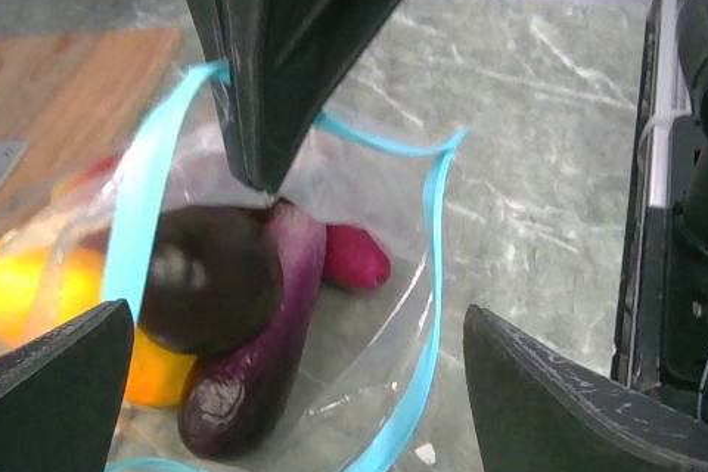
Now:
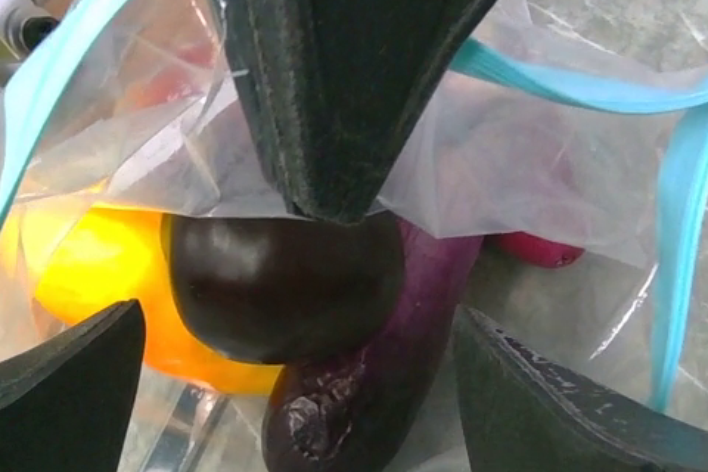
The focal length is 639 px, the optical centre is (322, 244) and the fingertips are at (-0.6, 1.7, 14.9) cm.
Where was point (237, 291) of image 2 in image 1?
[183, 296]
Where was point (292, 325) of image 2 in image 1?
[213, 323]
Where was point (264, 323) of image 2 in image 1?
[198, 321]
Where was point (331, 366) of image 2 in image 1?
[228, 356]
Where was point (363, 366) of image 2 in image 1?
[250, 354]
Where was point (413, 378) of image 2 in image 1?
[284, 361]
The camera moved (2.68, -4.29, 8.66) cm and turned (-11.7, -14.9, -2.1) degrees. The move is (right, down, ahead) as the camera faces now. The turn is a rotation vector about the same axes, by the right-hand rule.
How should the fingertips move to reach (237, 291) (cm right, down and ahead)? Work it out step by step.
Same point in image 1: (183, 296)
Lens distortion: small
Without the rotation = (183, 296) rotated by (11.7, 14.9, 2.1) degrees = (352, 163)
Disparity in y = 163 − 291 = -128 px
Pixels from centre = 163 − 244 = -81 px
Depth = (focal length × move down − pixels from centre × move ahead) / disparity = (639 × (-4.29) − (-81) × 8.66) / (-128) = (-2741.31 − (-701.46)) / (-128) = -2039.85 / (-128) = 15.9 cm
Right of the camera = (x − centre x) × depth / focal length = (237 − 322) × 15.9 / 639 = -2.1 cm
Down from the camera = (y − centre y) × depth / focal length = (291 − 244) × 15.9 / 639 = 1.2 cm
From the fingertips = (right, down, depth) − fingertips = (-2.1, 1.2, 15.9) − (-0.6, 1.7, 14.9) = (-1.5, -0.5, 1.0) cm
Between the fingers? maybe
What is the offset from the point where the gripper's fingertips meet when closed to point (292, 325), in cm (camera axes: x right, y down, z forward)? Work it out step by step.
Same point in image 1: (213, 323)
Lens distortion: small
Without the rotation = (213, 323) rotated by (11.7, 14.9, 2.1) degrees = (381, 190)
Disparity in y = 190 − 325 = -135 px
Pixels from centre = 190 − 244 = -54 px
Depth = (focal length × move down − pixels from centre × move ahead) / disparity = (639 × (-4.29) − (-54) × 8.66) / (-135) = (-2741.31 − (-467.64)) / (-135) = -2273.67 / (-135) = 16.8 cm
Right of the camera = (x − centre x) × depth / focal length = (292 − 322) × 16.8 / 639 = -0.8 cm
Down from the camera = (y − centre y) × depth / focal length = (325 − 244) × 16.8 / 639 = 2.1 cm
From the fingertips = (right, down, depth) − fingertips = (-0.8, 2.1, 16.8) − (-0.6, 1.7, 14.9) = (-0.2, 0.4, 1.9) cm
Between the fingers? maybe
